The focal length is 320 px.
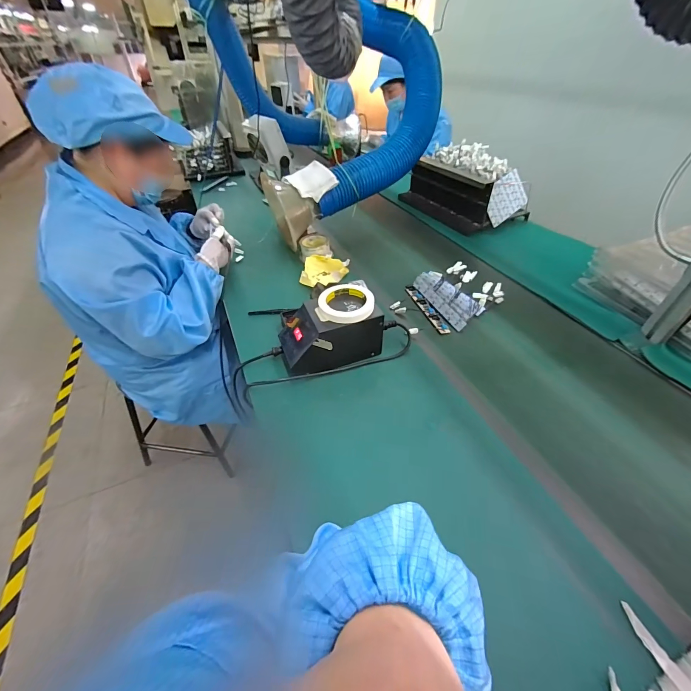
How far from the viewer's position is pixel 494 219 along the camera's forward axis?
1.09 m

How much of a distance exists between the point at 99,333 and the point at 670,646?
1.07 m

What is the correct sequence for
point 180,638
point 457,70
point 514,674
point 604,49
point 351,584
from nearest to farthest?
1. point 351,584
2. point 180,638
3. point 514,674
4. point 604,49
5. point 457,70

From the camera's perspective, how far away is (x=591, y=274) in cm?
84.3

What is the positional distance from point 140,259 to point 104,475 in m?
1.09

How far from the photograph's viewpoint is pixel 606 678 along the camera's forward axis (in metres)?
0.32

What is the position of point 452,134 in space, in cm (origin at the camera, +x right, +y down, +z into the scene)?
(60.7, -119.3, 183.7)

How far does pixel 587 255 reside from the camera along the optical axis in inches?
32.57

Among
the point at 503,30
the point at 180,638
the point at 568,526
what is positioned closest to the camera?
the point at 180,638

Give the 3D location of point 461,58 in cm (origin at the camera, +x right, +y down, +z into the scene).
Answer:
(57.0, -141.0, 159.9)

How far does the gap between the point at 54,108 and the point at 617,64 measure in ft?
5.43

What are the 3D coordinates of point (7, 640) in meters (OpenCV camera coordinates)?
(-0.987, 0.861, 0.949)

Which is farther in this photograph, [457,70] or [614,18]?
[457,70]

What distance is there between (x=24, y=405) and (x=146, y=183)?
1635mm

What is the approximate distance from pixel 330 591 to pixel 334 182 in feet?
3.04

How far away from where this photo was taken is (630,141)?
1135 millimetres

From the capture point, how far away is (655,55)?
3.301 ft

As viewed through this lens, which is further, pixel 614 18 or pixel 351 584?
pixel 614 18

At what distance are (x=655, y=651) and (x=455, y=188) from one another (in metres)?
1.13

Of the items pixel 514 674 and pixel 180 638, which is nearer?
pixel 180 638

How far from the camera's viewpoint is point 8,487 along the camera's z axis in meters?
1.36

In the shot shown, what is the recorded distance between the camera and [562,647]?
1.146ft

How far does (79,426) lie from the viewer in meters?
1.45
